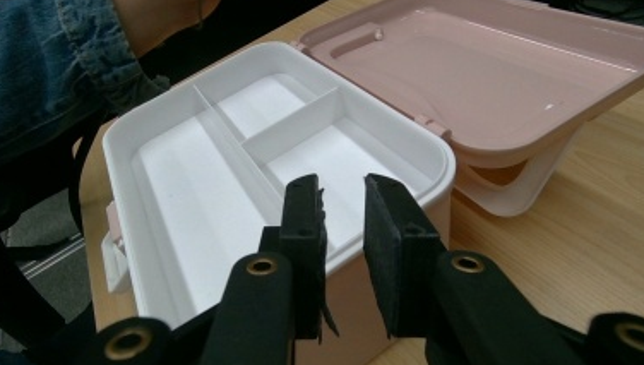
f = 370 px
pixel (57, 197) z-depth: 159 centimetres.
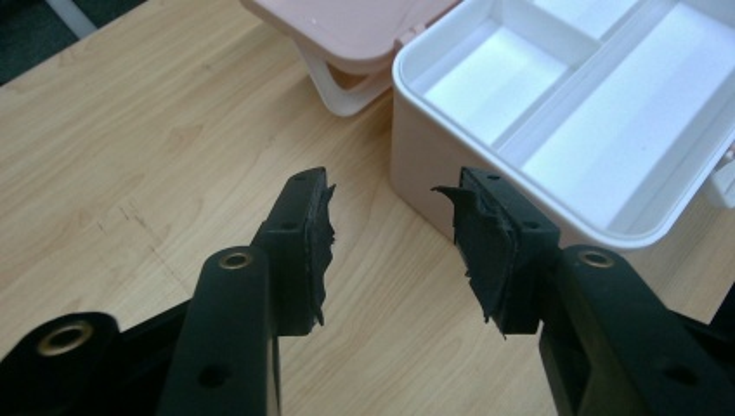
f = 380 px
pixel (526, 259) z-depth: 8 centimetres.
